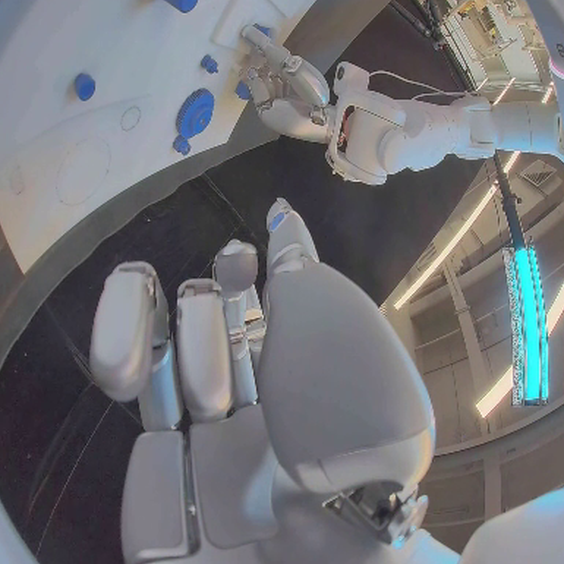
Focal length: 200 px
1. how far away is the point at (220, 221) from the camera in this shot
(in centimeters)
79.2 cm
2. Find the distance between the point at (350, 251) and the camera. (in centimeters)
113.7 cm
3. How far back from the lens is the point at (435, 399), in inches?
77.3 in
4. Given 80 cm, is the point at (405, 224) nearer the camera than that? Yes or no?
no
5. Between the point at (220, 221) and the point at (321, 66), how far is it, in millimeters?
597 mm
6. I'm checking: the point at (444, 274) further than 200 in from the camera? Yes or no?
no
